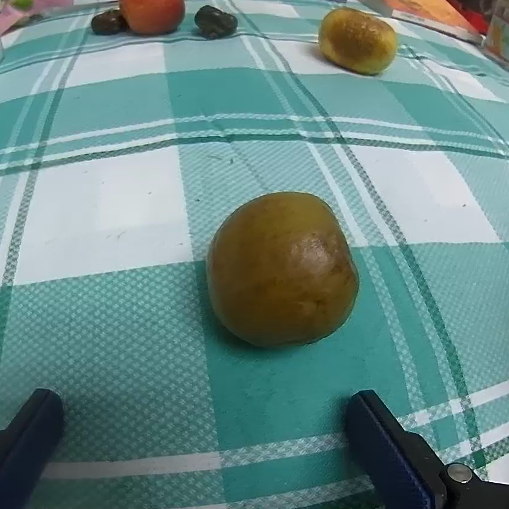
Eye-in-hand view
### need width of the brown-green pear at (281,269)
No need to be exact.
roughly 4 centimeters

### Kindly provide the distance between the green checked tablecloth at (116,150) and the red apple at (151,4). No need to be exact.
roughly 19 centimeters

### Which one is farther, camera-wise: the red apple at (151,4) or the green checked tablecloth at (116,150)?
the red apple

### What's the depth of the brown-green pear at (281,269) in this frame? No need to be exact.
roughly 9 centimeters

